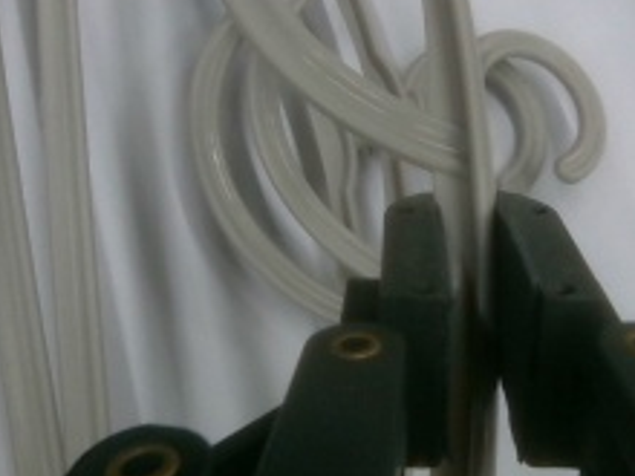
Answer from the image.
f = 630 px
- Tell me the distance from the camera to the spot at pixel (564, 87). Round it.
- Approximately 25 cm.
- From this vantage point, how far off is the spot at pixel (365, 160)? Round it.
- Approximately 21 cm.
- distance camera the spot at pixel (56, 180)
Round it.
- Approximately 20 cm.
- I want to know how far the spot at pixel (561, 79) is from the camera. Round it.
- Approximately 23 cm.
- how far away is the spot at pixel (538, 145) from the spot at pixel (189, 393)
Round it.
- Approximately 15 cm.
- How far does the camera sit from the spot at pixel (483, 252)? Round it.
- Approximately 9 cm.
